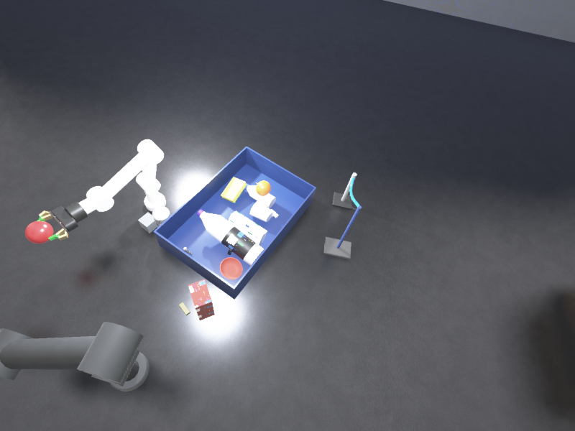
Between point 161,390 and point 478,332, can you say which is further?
point 478,332

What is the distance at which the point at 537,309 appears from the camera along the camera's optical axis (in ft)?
4.806

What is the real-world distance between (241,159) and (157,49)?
3.680 ft

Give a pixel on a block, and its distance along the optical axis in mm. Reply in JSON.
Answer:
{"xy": [147, 223], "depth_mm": 1400}

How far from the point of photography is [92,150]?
1.635m

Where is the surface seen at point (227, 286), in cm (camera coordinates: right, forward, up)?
(-22.5, 124.8, -26.5)

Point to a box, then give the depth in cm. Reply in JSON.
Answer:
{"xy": [202, 299], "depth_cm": 114.8}

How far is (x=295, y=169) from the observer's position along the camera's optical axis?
1733 mm

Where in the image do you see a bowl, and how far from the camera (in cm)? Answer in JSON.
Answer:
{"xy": [231, 268], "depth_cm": 137.0}

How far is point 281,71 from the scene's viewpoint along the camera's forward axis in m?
2.170

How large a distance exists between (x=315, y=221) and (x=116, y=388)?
1.001 metres

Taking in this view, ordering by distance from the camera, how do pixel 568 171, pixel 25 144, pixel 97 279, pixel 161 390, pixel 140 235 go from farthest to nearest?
1. pixel 568 171
2. pixel 25 144
3. pixel 140 235
4. pixel 97 279
5. pixel 161 390

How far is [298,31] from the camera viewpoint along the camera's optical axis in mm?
2461

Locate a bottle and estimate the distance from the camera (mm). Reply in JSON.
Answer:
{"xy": [264, 200], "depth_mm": 1538}

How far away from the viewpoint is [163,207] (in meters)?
1.369

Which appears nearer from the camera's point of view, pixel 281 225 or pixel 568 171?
pixel 281 225

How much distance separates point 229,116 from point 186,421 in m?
1.465

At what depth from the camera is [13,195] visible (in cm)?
145.2

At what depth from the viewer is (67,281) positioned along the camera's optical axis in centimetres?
128.1

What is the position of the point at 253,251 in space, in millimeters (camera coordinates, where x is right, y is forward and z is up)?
(-137, 1338, -143)

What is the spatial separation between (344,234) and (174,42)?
177.0cm
